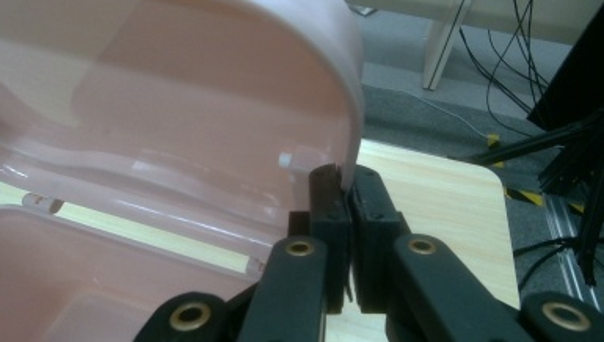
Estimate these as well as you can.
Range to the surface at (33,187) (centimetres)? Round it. 20
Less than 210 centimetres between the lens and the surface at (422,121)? yes
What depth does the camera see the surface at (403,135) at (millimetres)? 1352
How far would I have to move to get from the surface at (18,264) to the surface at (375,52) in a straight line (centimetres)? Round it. 177
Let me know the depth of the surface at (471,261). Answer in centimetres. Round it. 34
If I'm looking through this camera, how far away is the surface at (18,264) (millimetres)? 236
